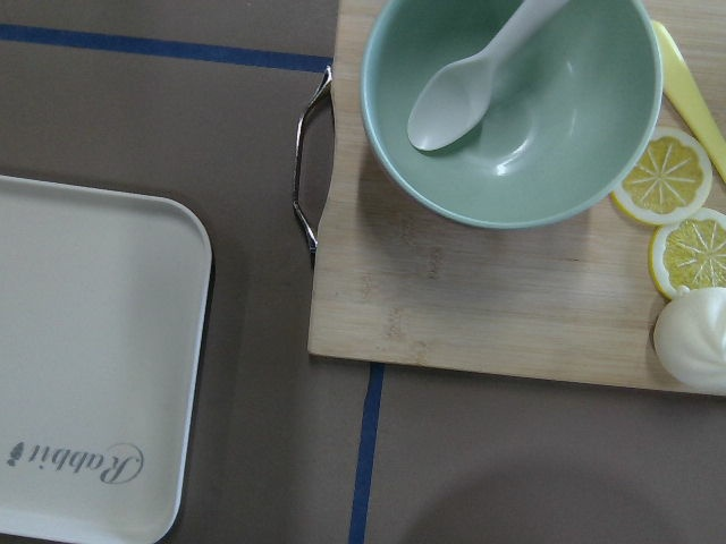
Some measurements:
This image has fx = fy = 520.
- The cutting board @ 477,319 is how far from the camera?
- 31.6 cm
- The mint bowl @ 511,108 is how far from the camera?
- 29.4 cm
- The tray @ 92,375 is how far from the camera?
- 33.0 cm
